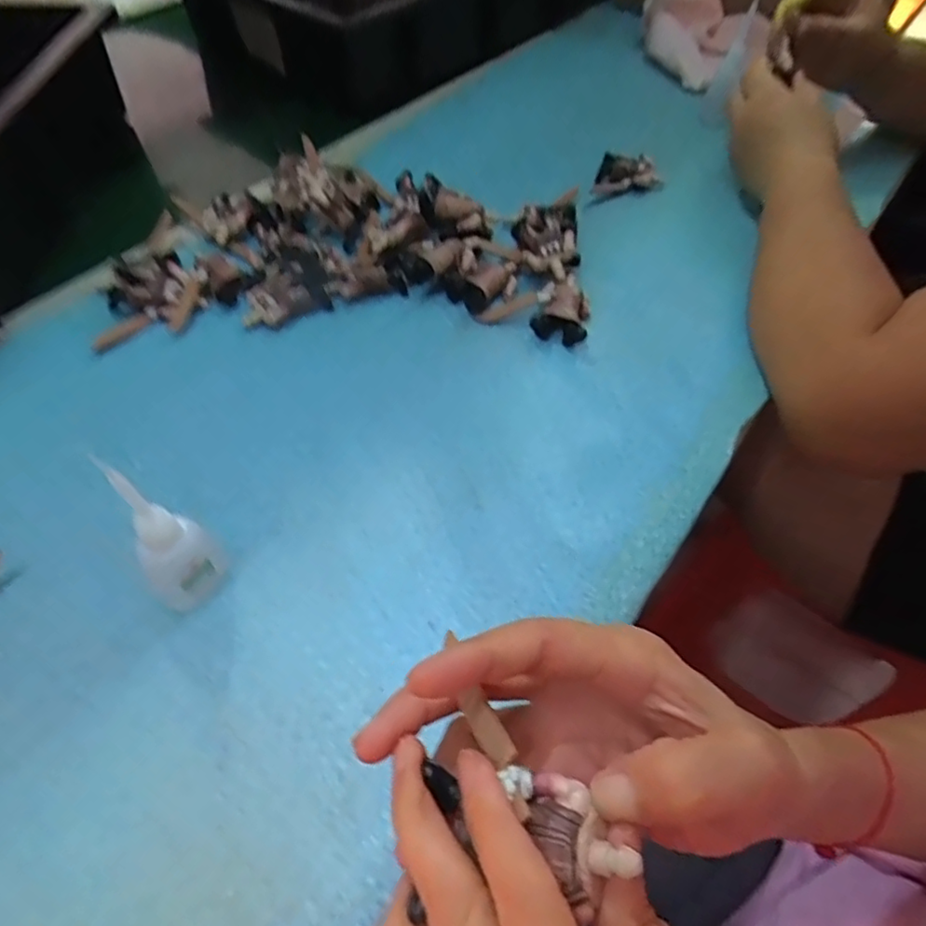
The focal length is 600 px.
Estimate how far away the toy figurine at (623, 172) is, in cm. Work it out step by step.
Opposite edges: (592, 191), (661, 179)
Actual size ≈ 6.2 cm
Size in pixels = sqrt((661 - 592)^2 + (191 - 179)^2) = 70 px
Distance = focal length * actual size / size in pixels = 600 * 6.2 / 70 = 53.1 cm
